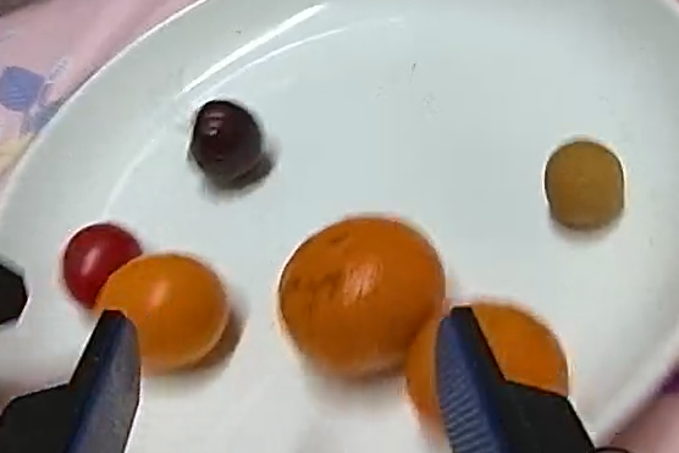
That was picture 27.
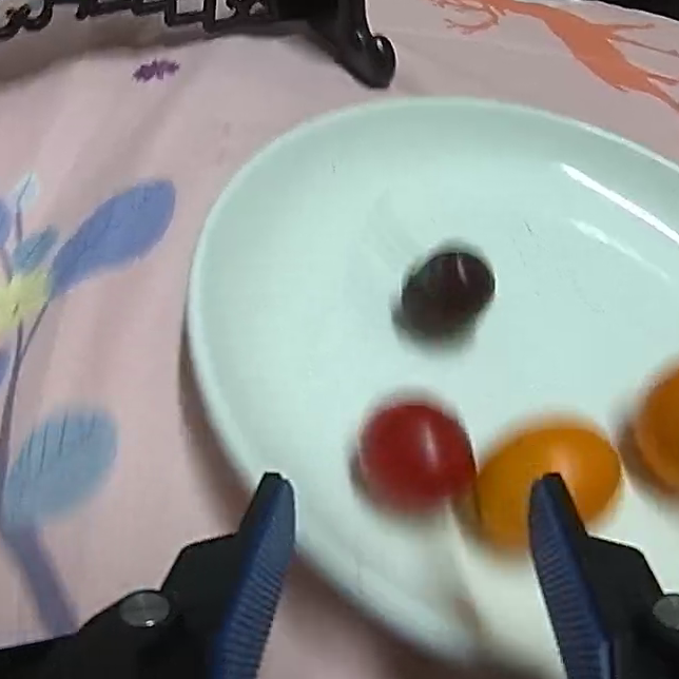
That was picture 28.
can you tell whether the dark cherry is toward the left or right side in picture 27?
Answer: left
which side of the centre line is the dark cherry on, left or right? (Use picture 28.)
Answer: right
